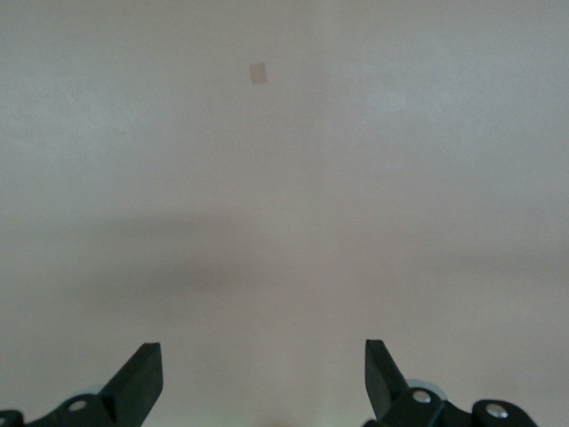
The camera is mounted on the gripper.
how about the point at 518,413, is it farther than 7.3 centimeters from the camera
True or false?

True

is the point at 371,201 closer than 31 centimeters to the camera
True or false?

False

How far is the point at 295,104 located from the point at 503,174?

Approx. 35.0 centimeters

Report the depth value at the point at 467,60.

Approx. 51.3 centimeters

